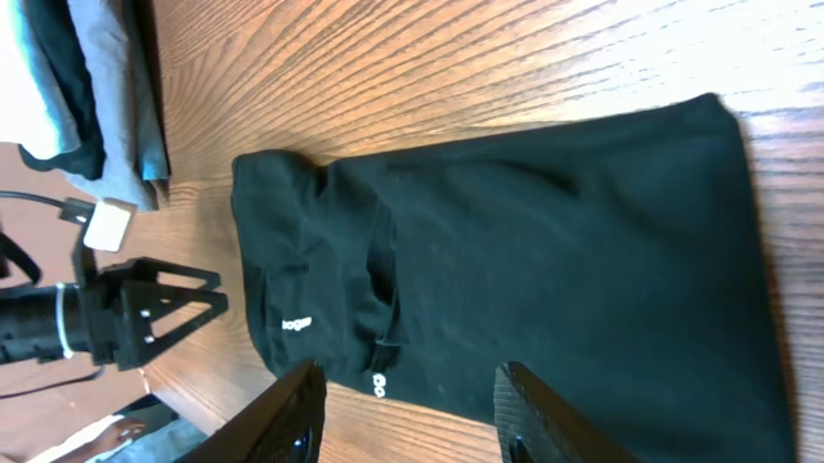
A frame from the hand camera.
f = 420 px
(1) The dark fabric at (547, 248), relative to the gripper: left side or right side?
Solution: right
(2) How far forward until the jaws are level with the dark fabric at (547, 248)? Give it in centimetres.
Solution: 11.9 cm
